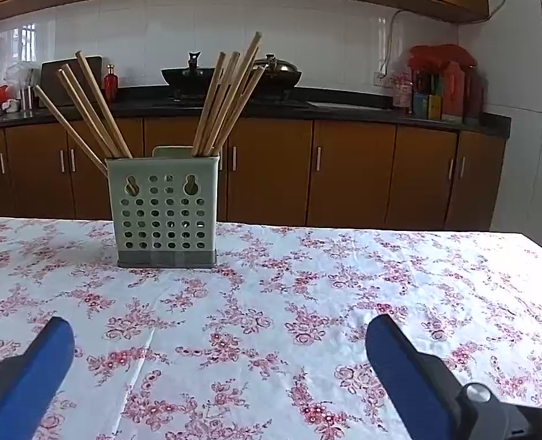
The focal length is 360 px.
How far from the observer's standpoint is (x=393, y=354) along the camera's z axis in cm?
9.6

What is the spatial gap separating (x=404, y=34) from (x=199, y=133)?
6.994 feet

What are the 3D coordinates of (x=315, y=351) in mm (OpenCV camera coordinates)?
(43, 118, 306)

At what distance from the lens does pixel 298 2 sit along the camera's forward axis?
1.81 meters

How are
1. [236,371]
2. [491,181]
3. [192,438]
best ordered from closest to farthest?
[192,438]
[236,371]
[491,181]

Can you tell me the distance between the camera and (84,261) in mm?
420

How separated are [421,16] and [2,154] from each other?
8.535ft

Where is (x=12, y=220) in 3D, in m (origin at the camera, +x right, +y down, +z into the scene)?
(-0.455, 0.000, 0.508)

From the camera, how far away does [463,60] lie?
1.76 metres

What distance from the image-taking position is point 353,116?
1527mm

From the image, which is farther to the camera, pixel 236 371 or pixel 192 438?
pixel 236 371

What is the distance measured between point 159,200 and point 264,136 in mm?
1178

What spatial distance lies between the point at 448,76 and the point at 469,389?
6.776 feet

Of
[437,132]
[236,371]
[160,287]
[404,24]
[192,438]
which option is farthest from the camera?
[404,24]

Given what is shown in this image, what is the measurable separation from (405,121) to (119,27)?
1.66m

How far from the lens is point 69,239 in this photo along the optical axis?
0.47 metres

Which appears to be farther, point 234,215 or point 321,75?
point 321,75

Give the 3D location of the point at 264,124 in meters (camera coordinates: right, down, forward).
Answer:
(-0.024, -0.414, 1.496)

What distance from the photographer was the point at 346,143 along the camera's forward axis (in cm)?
156.5

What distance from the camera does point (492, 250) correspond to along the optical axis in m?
0.55

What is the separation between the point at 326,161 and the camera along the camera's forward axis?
158.7 cm

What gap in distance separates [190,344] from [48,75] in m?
2.12

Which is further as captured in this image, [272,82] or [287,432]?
[272,82]
